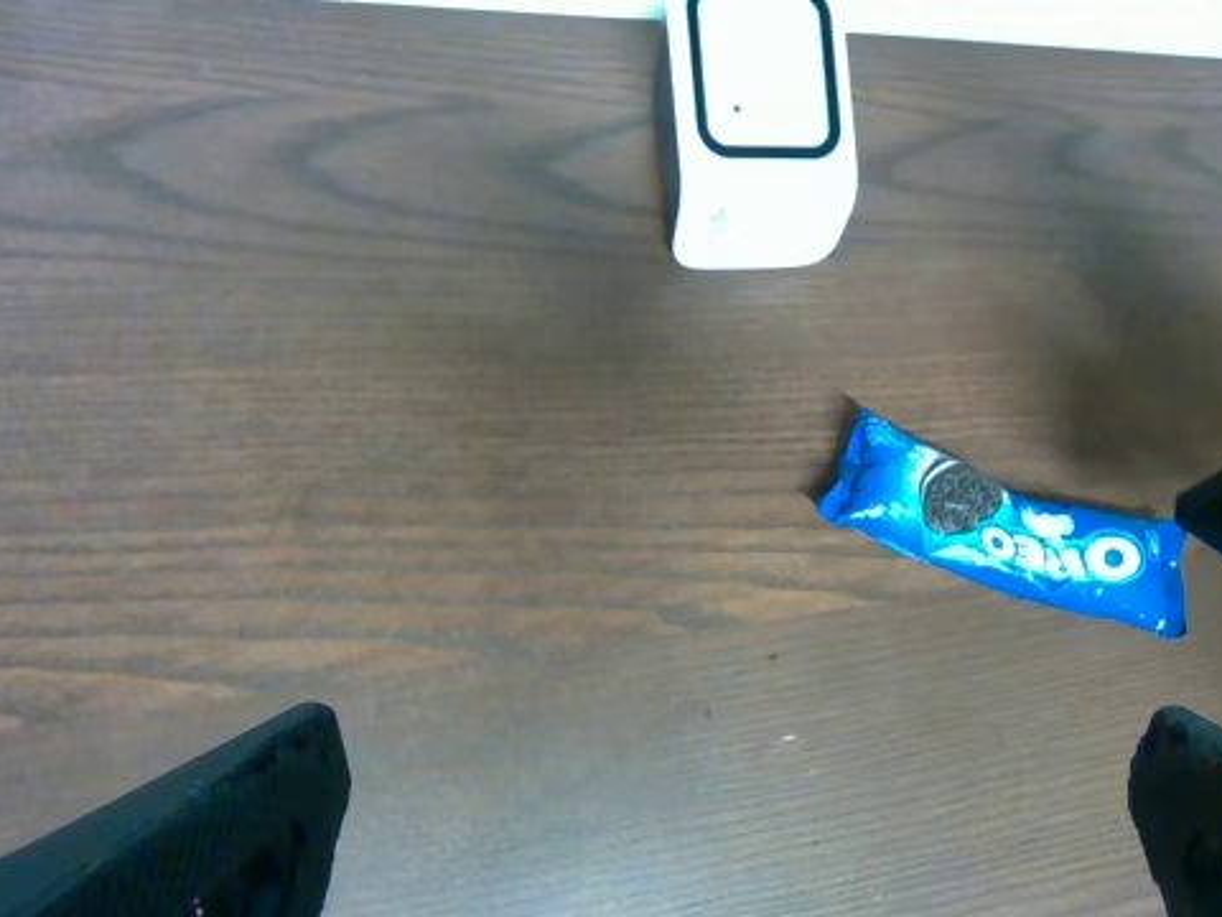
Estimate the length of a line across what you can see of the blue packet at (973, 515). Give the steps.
Physical size ≈ 18.1 cm
Opposite edges: (840, 468), (1183, 591)
Apparent size = √((1183 - 840)² + (591 - 468)²) = 364 px
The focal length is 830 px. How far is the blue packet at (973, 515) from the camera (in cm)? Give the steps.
Depth = focal length × physical size / apparent size = 830 × 18.1 / 364 = 41.3 cm
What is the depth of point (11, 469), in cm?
32.8
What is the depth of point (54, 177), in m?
0.369
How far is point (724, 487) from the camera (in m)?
0.398
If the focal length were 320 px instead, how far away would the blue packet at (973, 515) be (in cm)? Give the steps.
Depth = focal length × physical size / apparent size = 320 × 18.1 / 364 = 15.9 cm
